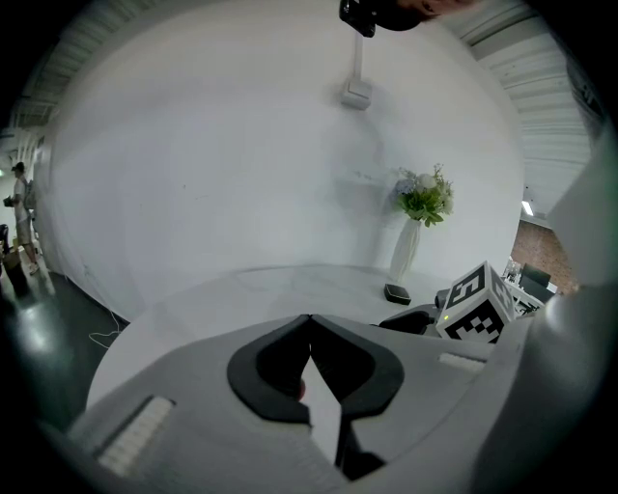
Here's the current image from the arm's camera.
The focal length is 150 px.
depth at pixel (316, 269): 459 millimeters
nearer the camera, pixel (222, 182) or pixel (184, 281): pixel (222, 182)
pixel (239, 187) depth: 403 millimeters
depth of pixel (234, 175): 390 millimeters
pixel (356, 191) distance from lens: 441 millimeters
